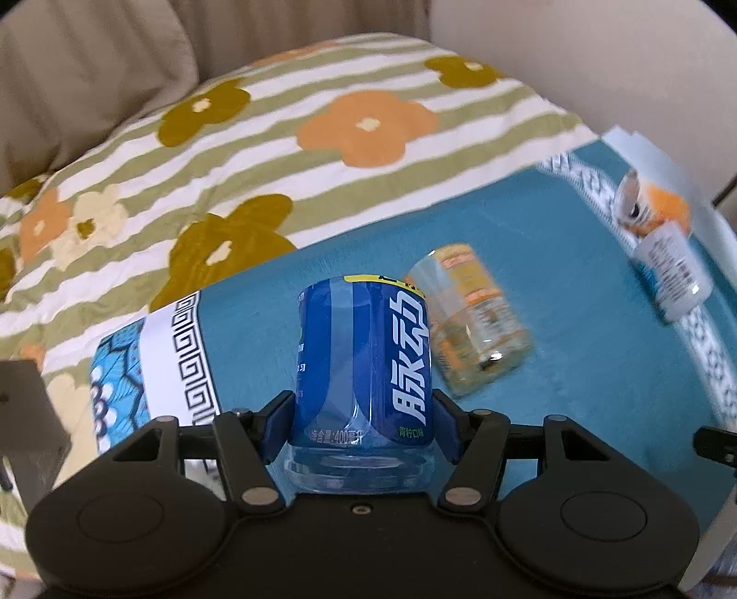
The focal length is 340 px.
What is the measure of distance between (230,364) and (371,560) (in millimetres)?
219

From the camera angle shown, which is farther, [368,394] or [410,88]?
[410,88]

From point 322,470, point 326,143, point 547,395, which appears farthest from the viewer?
point 326,143

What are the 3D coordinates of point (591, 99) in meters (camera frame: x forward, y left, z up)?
(0.627, -0.617, 0.592)

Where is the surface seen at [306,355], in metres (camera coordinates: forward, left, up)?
(0.131, 0.021, -0.014)

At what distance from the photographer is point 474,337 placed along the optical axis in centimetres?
17.9

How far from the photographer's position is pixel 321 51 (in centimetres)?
78.8

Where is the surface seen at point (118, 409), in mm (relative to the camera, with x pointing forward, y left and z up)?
(227, 203, -75)

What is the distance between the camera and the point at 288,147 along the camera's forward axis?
0.612 m

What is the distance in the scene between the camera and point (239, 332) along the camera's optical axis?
251 millimetres

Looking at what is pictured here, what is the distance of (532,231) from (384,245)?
0.442ft

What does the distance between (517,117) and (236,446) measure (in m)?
0.767

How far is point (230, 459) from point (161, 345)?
221 millimetres

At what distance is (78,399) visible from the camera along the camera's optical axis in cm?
42.6

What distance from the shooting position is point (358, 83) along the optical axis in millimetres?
701

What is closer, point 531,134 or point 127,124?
point 531,134

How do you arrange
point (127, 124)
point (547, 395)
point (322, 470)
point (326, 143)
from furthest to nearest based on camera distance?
point (127, 124) > point (326, 143) > point (547, 395) > point (322, 470)

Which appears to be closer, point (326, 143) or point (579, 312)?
point (579, 312)

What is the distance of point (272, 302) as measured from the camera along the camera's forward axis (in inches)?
10.28

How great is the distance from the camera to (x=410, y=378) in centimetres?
12.8

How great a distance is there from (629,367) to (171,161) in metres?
0.882

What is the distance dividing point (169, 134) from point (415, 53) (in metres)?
0.731

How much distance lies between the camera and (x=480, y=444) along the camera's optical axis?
82 millimetres
